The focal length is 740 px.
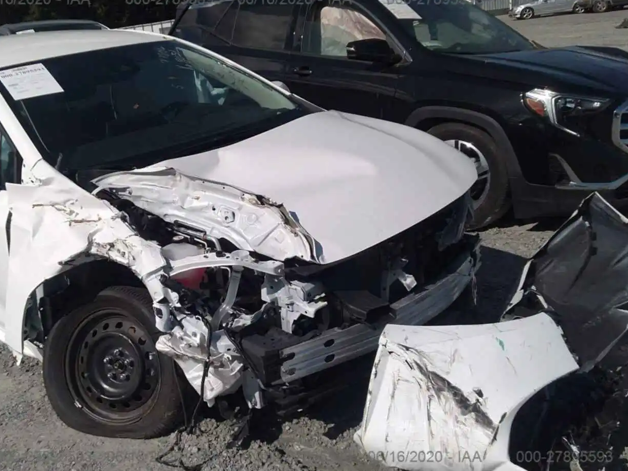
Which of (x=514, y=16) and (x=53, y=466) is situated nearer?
(x=53, y=466)

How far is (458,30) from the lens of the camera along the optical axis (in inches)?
253

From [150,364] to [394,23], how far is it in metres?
3.95

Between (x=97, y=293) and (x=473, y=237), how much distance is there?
1.90m

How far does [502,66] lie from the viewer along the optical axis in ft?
18.6

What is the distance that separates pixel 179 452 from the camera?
3351 mm

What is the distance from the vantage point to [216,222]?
121 inches

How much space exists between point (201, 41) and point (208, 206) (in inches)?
182

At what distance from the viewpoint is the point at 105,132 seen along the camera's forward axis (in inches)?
149

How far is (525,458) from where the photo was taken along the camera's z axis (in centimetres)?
282

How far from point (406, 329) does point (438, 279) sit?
547 mm

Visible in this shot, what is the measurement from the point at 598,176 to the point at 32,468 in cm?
416

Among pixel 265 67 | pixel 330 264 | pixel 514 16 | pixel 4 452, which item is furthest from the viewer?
pixel 514 16

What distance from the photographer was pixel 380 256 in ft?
10.6

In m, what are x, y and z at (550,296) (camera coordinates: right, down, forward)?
(1.18, 0.31, 3.84)

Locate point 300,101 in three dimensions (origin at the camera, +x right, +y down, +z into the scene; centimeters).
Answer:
(-9, -84, 467)

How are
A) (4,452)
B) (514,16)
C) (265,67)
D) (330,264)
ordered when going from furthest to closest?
(514,16)
(265,67)
(4,452)
(330,264)

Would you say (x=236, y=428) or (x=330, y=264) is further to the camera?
(x=236, y=428)

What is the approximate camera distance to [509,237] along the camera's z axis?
5.73 m

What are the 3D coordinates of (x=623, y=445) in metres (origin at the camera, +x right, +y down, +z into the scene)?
(1.32, 0.90, 3.28)

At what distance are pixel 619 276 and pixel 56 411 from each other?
2.84m

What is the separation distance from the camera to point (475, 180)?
3822 mm

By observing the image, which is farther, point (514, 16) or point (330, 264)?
point (514, 16)
